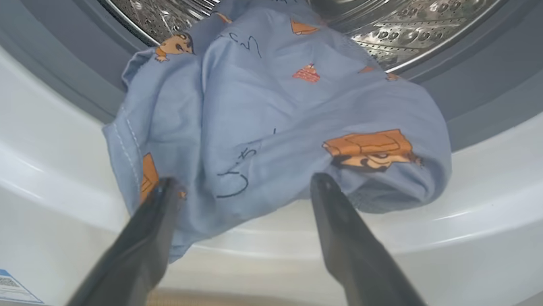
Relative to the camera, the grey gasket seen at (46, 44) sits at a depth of 5.4 inches.
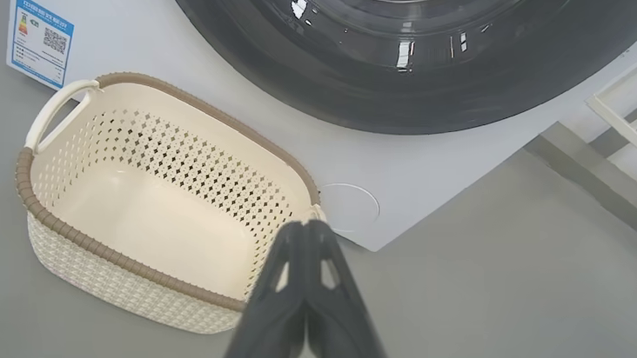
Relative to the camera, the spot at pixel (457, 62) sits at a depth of 15.8 inches.
